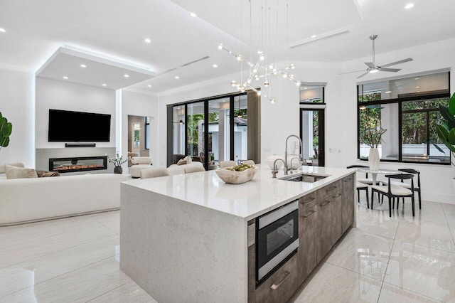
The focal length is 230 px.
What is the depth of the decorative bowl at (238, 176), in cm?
214.1
